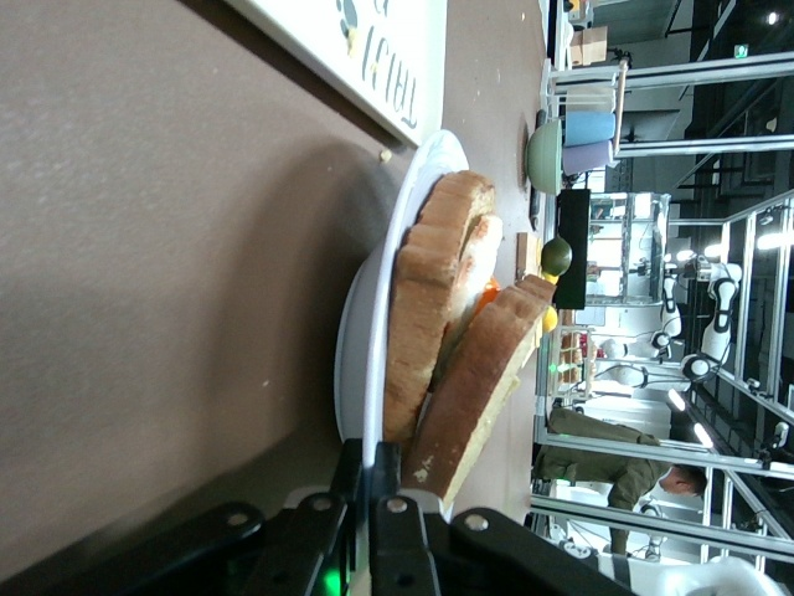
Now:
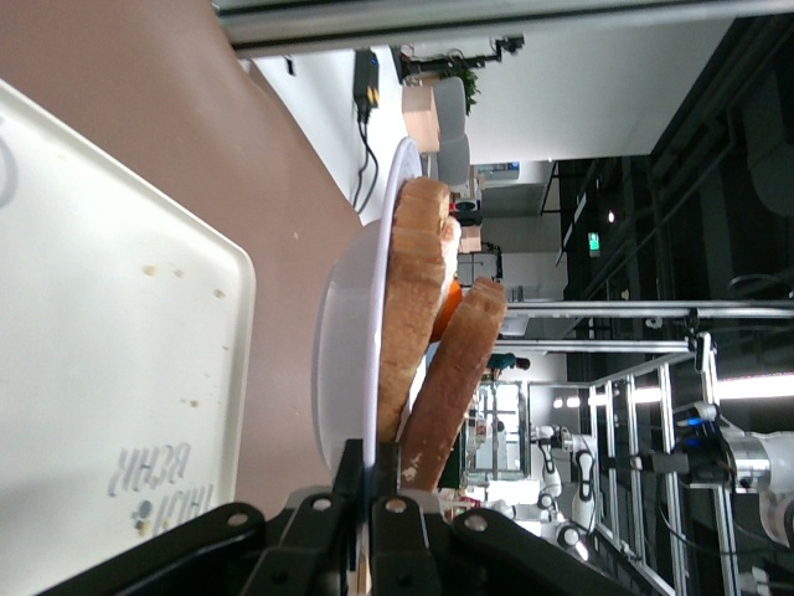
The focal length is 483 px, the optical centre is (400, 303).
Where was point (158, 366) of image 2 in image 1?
out of view
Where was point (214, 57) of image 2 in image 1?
out of view
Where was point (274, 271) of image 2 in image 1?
out of view
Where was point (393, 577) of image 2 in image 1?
on the gripper
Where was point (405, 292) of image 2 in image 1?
moved
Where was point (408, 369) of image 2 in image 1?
moved
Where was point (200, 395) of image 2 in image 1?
out of view
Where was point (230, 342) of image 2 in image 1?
out of view
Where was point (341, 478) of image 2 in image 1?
on the gripper
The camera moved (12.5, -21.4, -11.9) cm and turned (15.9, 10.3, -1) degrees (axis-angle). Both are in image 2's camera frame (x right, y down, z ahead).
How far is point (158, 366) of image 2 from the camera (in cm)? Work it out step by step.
Match in image 1: out of view, so can't triangulate
Depth ≈ 35.7 cm
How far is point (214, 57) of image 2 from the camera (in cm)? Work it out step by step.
Match in image 1: out of view, so can't triangulate
Depth ≈ 42.9 cm
